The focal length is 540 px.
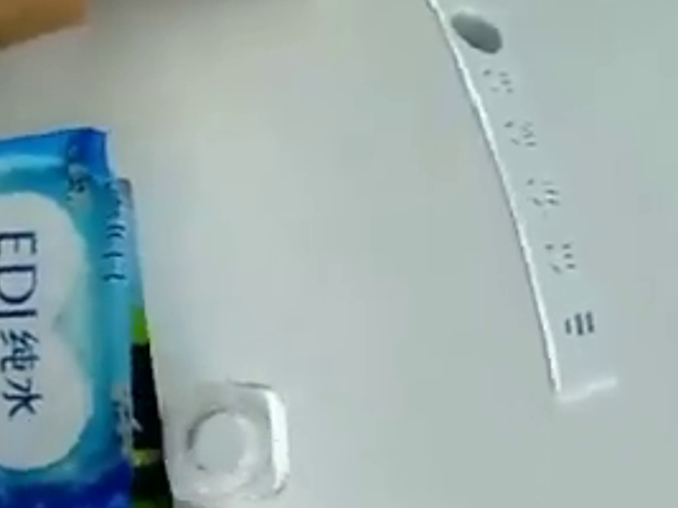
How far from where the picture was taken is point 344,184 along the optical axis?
11.11 inches

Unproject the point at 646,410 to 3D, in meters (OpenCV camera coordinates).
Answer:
(0.212, 0.095, 0.306)

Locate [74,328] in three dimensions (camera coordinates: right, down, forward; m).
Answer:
(-0.099, 0.028, 0.184)

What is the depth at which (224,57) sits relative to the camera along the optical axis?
0.945 ft

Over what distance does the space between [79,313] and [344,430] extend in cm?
13.0

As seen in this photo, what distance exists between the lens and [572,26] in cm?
41.4

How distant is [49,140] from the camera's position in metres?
0.20

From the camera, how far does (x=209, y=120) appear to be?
27.1cm

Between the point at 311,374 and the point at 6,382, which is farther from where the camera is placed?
the point at 311,374

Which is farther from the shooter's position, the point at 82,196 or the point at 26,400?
the point at 82,196

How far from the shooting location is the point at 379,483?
23.6 cm

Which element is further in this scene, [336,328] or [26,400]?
[336,328]

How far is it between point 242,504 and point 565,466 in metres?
0.18

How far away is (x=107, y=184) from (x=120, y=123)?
68mm

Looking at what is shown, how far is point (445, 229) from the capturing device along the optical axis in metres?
0.29

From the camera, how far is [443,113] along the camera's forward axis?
12.68 inches

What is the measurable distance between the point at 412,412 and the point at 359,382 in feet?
0.10

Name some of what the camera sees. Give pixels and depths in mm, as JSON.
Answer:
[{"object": "blue soft wipes packet", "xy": [3, 336], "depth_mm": 171}]
